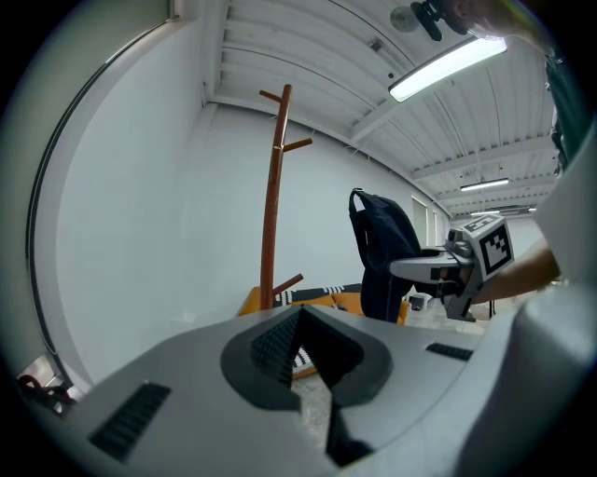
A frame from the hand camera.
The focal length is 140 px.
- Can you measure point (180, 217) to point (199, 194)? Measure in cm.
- 27.0 cm
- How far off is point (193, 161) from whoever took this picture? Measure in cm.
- 106.0 cm
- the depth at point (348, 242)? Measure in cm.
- 176.2 cm
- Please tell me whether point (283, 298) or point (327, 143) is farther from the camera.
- point (327, 143)
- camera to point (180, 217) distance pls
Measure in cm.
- 102.7 cm
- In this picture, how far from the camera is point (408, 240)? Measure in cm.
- 20.8 cm
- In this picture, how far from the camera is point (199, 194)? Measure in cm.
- 109.9 cm
